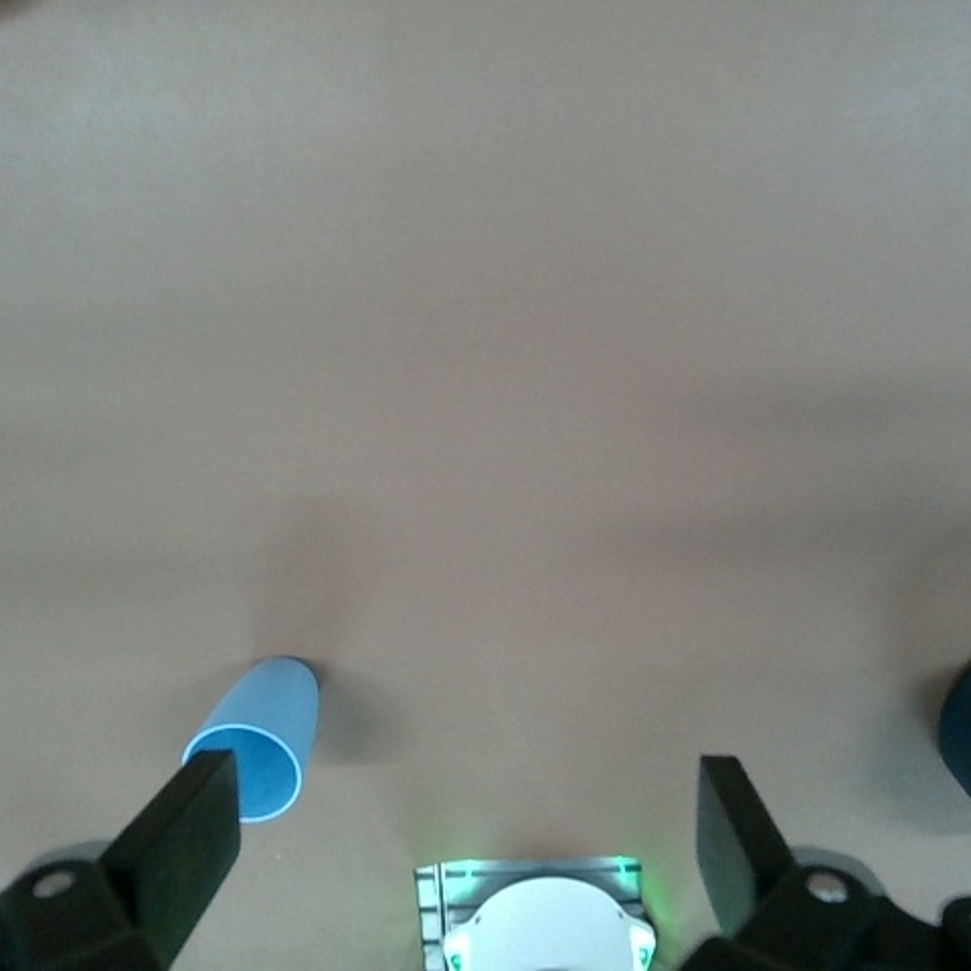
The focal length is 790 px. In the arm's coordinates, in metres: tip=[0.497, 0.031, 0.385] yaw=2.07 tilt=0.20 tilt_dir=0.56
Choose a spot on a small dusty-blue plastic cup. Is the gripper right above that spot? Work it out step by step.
Small dusty-blue plastic cup: at (263, 719)
Going straight down, the gripper lands at: (496, 394)
Error right in the picture ~ -0.157 m
Error up in the picture ~ -0.198 m
Picture right, in the arm's axes = (cos(yaw), sin(yaw)) = (cos(2.07), sin(2.07)) = (-0.479, 0.878)
Picture up, in the arm's axes = (-sin(yaw), cos(yaw)) = (-0.878, -0.479)
Move = error right * picture right + error up * picture up = -0.157 * (-0.479, 0.878) + (-0.198) * (-0.878, -0.479) = (0.249, -0.043) m
Goal = tip + move = (0.497, 0.031) + (0.249, -0.043) = (0.746, -0.012) m
Distance to move = sqrt(0.249**2 + (-0.043)**2) = 0.253 m
Lined up (within 0.02 m)? 0.253 >= 0.02, so no
